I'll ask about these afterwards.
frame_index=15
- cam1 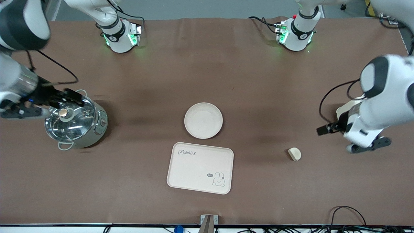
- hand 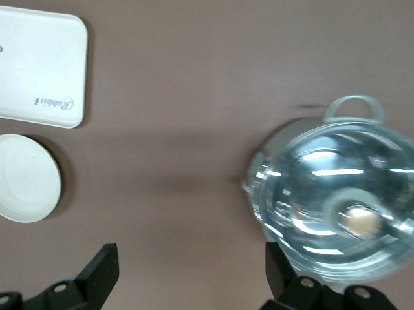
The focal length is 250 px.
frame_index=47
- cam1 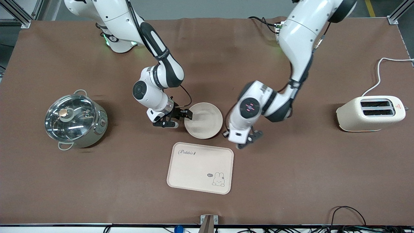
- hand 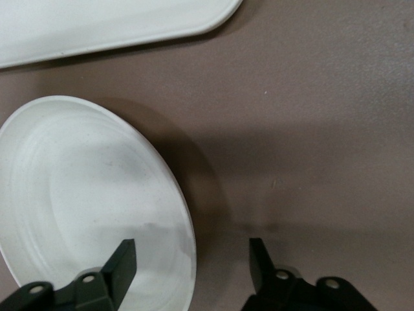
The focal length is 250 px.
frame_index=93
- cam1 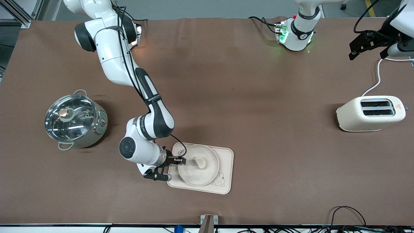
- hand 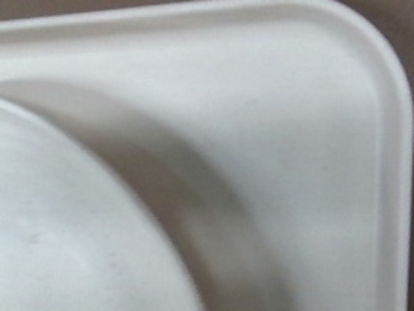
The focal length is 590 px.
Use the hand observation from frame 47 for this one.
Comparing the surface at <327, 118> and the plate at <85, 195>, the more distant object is the plate at <85, 195>.
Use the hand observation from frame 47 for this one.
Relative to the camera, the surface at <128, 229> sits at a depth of 195 millimeters.
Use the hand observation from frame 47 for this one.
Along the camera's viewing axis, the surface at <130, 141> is 174 millimeters out.
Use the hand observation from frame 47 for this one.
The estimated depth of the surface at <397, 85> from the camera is 117 millimeters.
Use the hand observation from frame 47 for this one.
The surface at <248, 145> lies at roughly 150 millimeters from the camera.
